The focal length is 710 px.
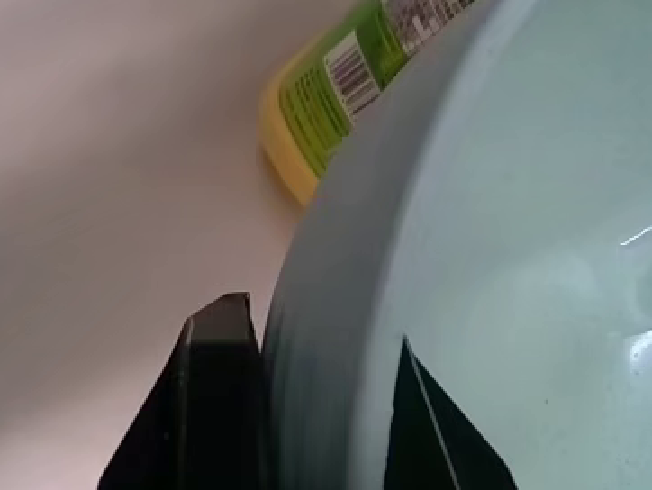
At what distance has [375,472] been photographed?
6.2 cm

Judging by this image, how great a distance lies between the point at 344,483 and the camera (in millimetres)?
61

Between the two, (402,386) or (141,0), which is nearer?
(402,386)

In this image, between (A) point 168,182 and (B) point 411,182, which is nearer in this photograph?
(B) point 411,182

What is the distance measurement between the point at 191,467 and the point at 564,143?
9.8 cm

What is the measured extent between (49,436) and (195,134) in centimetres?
11.5

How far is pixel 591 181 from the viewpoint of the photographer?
0.140 m

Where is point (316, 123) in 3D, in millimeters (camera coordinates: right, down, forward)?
(-3, -38, 225)

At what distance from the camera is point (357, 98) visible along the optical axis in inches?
8.20

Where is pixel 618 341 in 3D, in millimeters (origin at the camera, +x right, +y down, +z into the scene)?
(60, 20, 154)

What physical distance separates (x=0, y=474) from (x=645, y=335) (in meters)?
0.171

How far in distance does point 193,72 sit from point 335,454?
21.9 centimetres

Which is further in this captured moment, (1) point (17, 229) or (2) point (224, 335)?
(1) point (17, 229)

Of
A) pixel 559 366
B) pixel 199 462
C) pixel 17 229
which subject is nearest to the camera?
pixel 199 462

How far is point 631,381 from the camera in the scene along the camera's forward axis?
0.155 meters

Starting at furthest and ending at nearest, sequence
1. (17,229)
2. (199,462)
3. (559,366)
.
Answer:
1. (17,229)
2. (559,366)
3. (199,462)

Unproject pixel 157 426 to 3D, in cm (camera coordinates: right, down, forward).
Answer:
(-1.6, 1.7, 6.4)

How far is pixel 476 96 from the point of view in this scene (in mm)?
66

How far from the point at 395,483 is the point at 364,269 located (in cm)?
1.9

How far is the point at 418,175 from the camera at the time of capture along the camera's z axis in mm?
62

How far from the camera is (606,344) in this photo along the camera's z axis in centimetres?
15.2

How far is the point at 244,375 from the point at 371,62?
14.8 centimetres

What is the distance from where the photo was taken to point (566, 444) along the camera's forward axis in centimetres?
14.7
